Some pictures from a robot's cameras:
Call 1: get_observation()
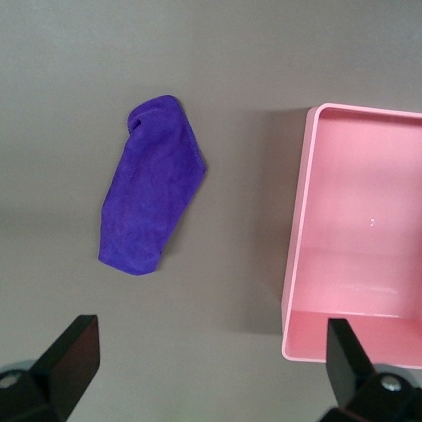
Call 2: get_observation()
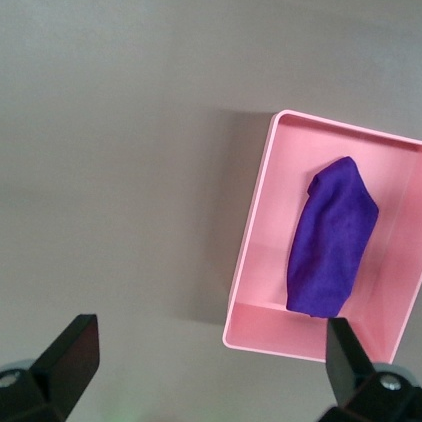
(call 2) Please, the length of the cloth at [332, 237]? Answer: It's about 23.4 cm long.
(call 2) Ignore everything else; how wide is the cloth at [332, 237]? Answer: That'd be about 10.6 cm.
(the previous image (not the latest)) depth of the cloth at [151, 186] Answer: I'd say 51.1 cm.
